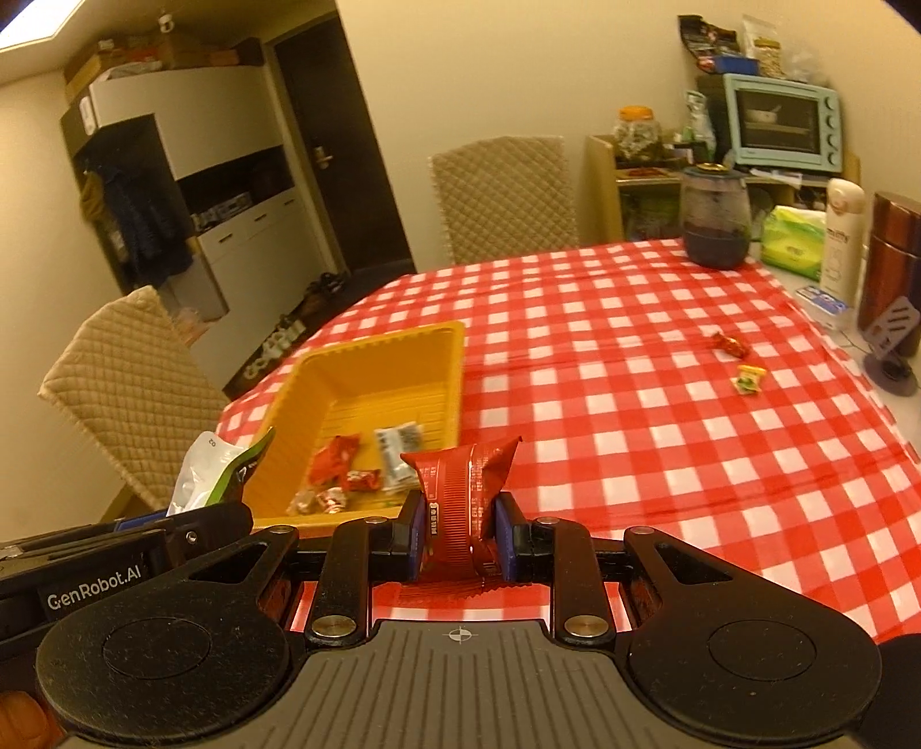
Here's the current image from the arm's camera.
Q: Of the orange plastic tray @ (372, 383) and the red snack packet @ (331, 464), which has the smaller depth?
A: The red snack packet.
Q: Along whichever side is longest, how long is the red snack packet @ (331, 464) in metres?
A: 0.056 m.
